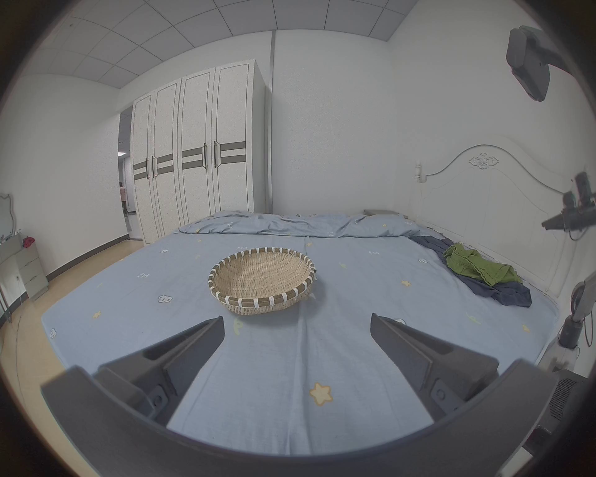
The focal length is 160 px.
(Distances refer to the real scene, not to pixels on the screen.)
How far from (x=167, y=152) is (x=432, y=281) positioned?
2.196 m

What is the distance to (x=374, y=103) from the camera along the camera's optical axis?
57.57 inches

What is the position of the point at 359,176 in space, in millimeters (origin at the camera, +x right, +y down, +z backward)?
(732, -748, -1785)

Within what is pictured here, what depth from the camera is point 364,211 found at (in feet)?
6.106

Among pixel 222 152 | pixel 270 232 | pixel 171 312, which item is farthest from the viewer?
pixel 222 152

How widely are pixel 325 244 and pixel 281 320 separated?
50.6 cm

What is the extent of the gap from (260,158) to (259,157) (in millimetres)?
71

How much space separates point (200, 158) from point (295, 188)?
3.502 ft

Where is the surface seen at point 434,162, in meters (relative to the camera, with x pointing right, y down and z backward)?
(1.130, -0.635, -1.001)

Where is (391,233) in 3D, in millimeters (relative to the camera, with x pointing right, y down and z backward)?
(573, -37, -908)

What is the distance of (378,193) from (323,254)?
1.613m

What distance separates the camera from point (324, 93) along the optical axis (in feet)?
4.796

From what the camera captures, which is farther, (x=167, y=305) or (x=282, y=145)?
(x=282, y=145)

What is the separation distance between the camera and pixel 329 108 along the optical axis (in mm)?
1527

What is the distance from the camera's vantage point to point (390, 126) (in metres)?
1.550

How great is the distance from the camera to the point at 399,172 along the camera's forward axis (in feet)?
5.318

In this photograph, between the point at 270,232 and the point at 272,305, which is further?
the point at 270,232

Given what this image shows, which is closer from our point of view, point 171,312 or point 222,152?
point 171,312

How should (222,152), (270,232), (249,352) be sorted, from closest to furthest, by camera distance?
1. (249,352)
2. (270,232)
3. (222,152)

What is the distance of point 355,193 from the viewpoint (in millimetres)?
1849

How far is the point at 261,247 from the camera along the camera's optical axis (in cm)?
73.9

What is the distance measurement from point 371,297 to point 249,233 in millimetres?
735

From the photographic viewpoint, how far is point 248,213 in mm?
1261
